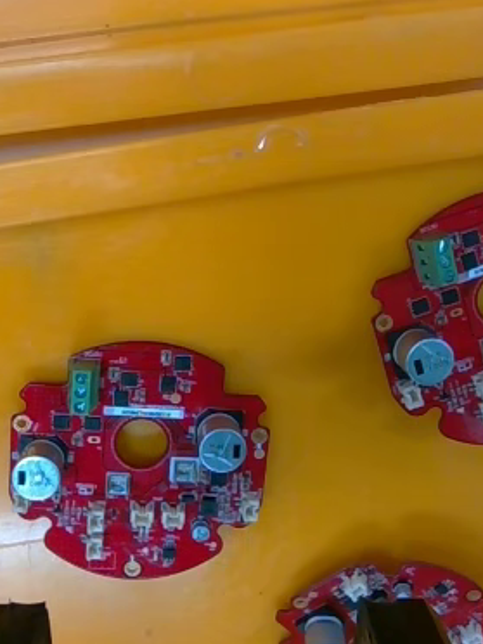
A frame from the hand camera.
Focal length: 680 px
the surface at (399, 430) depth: 26.0 cm
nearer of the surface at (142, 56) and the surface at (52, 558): the surface at (142, 56)
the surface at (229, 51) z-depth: 14.4 cm
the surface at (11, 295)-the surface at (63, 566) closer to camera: the surface at (11, 295)
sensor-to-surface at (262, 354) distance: 24.2 cm
